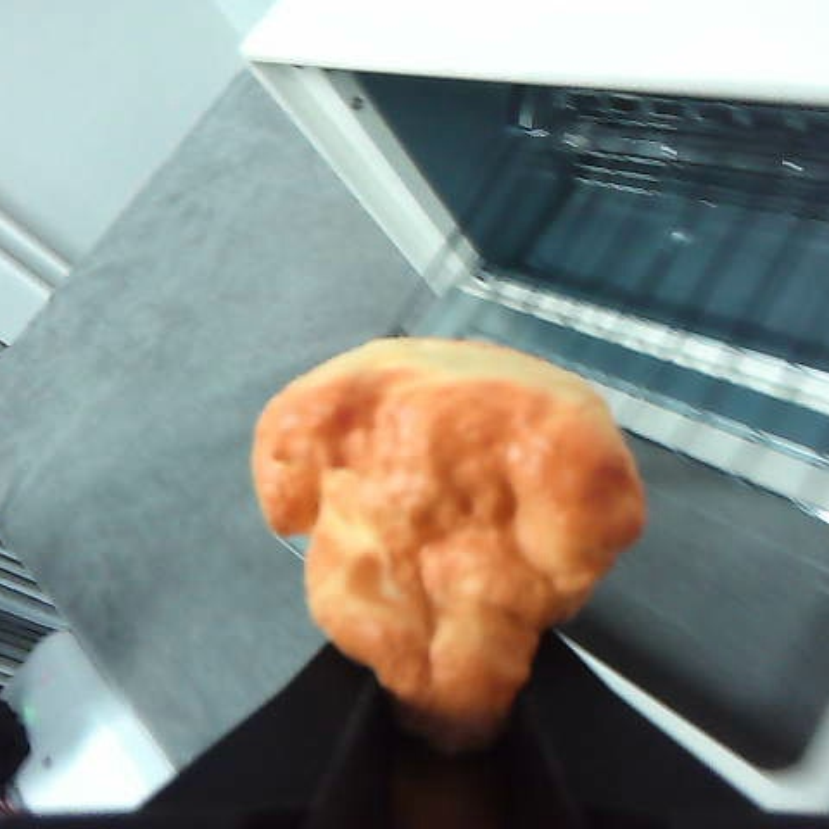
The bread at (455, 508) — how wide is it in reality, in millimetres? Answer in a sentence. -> The true width of the bread at (455, 508) is 42 mm.
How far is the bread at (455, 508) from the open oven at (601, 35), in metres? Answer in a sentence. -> The bread at (455, 508) and the open oven at (601, 35) are 0.171 m apart.
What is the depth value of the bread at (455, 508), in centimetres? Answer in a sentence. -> The camera sees the bread at (455, 508) at a depth of 8.3 cm.
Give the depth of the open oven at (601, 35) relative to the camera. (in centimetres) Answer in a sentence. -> The open oven at (601, 35) appears at a camera distance of 20.7 cm.
